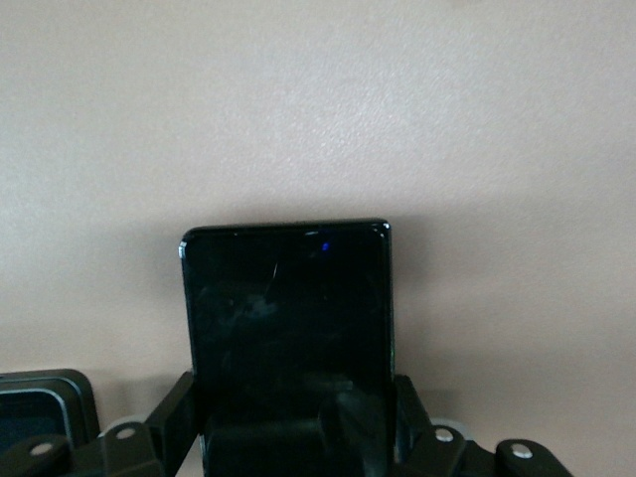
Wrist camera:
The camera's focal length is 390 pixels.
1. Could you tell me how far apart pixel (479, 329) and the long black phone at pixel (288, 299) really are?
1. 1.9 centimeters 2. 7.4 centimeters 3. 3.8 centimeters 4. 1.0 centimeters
2. 7.4 centimeters
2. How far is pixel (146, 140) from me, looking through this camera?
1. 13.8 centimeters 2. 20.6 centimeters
1. 13.8 centimeters
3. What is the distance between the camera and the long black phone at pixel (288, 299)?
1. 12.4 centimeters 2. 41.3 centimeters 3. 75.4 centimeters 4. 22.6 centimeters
1. 12.4 centimeters
